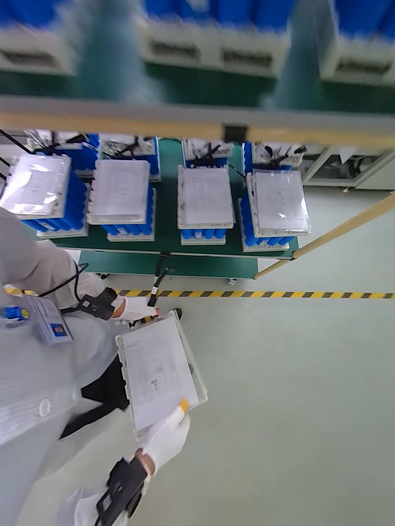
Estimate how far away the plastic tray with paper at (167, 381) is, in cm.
45.1
